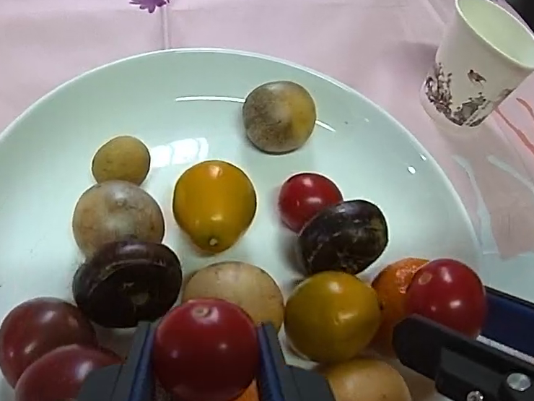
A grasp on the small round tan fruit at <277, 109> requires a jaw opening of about 1.6 in.
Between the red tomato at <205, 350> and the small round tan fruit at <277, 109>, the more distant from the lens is the small round tan fruit.
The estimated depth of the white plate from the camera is 7.7 in.
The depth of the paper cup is 8.5 in.
